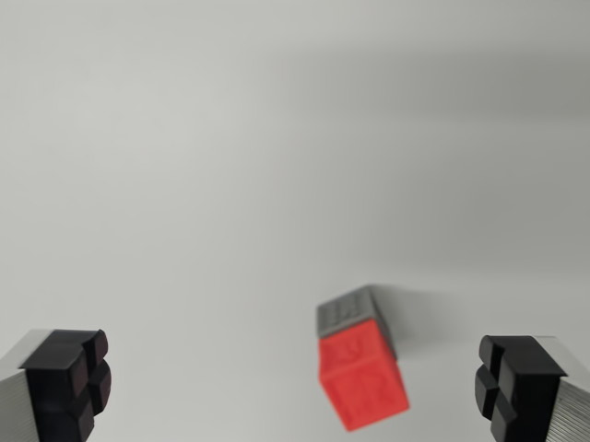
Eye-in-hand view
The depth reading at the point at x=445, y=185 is 16 inches.
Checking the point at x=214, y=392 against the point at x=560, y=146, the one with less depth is the point at x=560, y=146.
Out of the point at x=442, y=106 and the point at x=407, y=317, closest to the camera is the point at x=442, y=106.
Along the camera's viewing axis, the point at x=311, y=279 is 17 inches out.
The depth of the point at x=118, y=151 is 16 inches.
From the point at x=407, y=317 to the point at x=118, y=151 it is 12 inches.
